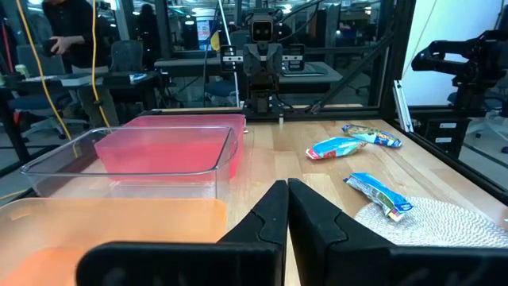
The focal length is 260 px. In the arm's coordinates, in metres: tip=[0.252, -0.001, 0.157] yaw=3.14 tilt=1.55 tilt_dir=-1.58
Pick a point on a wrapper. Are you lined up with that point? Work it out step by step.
Wrapper: pixel (392, 202)
Where the gripper would land if lowered straight down: below the image
Offset right in the image ≈ 0.169 m
Offset up in the image ≈ 0.191 m
Image right, in the arm's axes = (cos(yaw), sin(yaw)) = (cos(3.14), sin(3.14)) = (-1.000, 0.002)
Image up, in the arm's axes = (-sin(yaw), cos(yaw)) = (-0.002, -1.000)
Move = offset right × image right + offset up × image up = 0.169 × (-1.000, 0.002) + 0.191 × (-0.002, -1.000) = (-0.169, -0.191) m
New position = tip + move = (0.252, -0.001) + (-0.169, -0.191) = (0.083, -0.192) m
Length of the move = √((-0.169)² + (-0.191)²) = 0.255 m
Lined up (within 0.02 m)? 0.255 ≥ 0.02, so no
